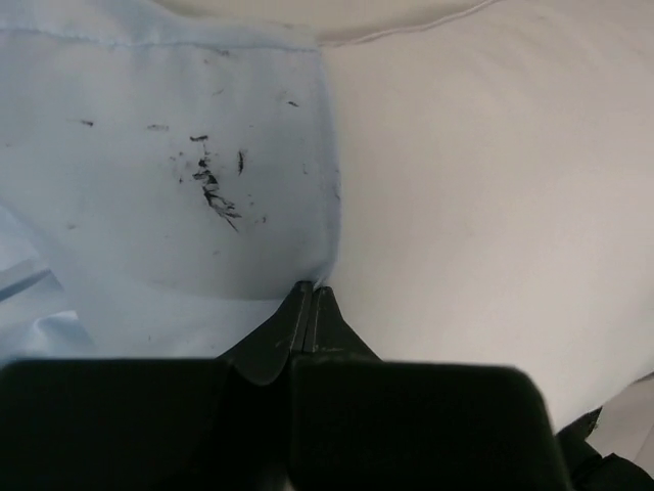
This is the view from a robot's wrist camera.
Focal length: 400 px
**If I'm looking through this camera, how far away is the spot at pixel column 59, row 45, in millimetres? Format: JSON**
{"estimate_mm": 137}

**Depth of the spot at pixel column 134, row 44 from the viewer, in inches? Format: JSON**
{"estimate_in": 5.6}

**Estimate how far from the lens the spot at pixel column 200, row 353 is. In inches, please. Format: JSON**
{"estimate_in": 7.1}

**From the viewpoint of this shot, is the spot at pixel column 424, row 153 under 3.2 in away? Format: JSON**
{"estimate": false}

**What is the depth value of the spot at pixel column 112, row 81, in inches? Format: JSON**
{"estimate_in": 5.5}

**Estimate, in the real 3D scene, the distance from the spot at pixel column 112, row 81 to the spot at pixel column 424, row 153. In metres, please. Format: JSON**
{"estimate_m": 0.132}

